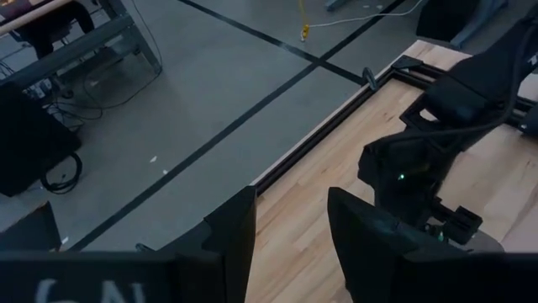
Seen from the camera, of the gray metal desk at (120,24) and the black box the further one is the gray metal desk.
